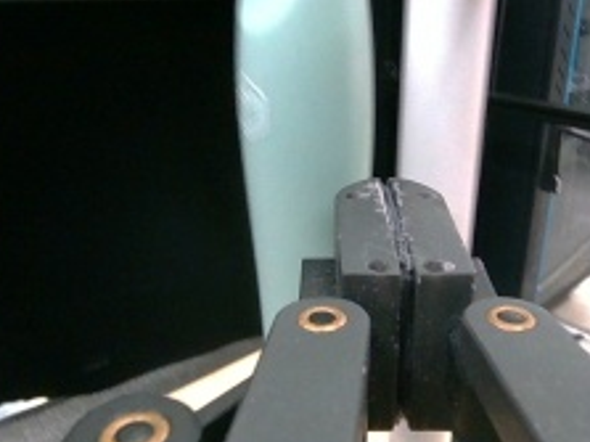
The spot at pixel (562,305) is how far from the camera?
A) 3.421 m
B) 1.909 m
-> B)
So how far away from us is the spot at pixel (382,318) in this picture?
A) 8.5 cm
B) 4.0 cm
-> A)
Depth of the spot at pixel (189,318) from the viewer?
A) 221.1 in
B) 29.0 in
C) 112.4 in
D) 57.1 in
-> D)
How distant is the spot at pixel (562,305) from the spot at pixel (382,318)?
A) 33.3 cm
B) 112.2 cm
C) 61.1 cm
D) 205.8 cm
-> D)
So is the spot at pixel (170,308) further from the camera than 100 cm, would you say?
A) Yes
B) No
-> A)
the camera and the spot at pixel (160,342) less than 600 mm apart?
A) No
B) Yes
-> A)
